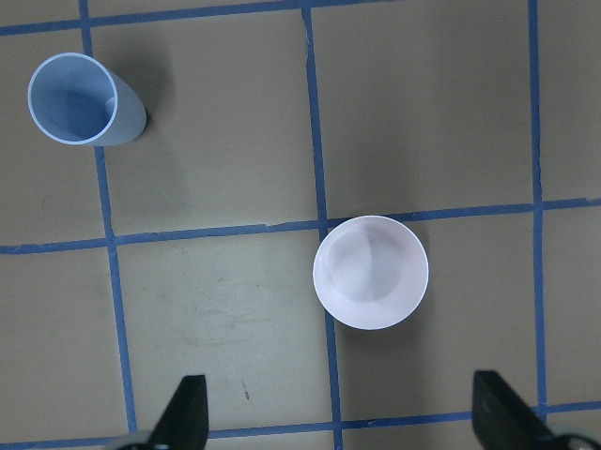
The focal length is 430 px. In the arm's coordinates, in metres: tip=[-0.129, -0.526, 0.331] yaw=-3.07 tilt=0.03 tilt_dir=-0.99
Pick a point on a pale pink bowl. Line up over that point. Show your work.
Pale pink bowl: pixel (371, 272)
Going straight down, the gripper lands at: (319, 258)
Error right in the picture ≈ 0.059 m
Error up in the picture ≈ -0.020 m
Picture right, in the arm's axes = (cos(yaw), sin(yaw)) = (cos(-3.07), sin(-3.07)) = (-0.997, -0.072)
Picture up, in the arm's axes = (-sin(yaw), cos(yaw)) = (0.072, -0.997)
Move = error right × picture right + error up × picture up = 0.059 × (-0.997, -0.072) + (-0.020) × (0.072, -0.997) = (-0.060, 0.016) m
New position = tip + move = (-0.129, -0.526) + (-0.060, 0.016) = (-0.189, -0.510) m
Length of the move = √((-0.060)² + 0.016²) = 0.062 m
Lined up to begin with (within 0.02 m)? 0.062 ≥ 0.02, so no
